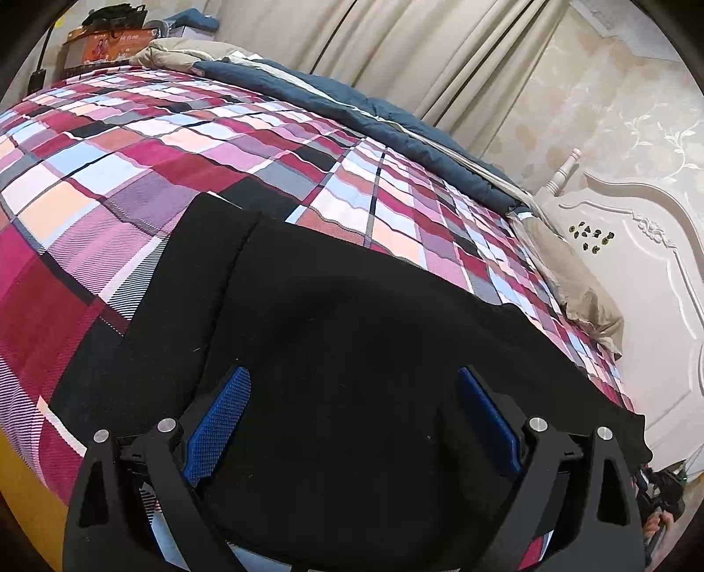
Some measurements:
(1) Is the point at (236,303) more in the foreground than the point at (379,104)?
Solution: yes
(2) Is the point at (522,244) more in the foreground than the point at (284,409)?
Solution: no
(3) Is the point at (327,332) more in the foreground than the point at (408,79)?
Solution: yes
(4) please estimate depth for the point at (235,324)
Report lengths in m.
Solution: 0.120
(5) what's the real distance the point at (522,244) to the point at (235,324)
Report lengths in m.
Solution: 0.886
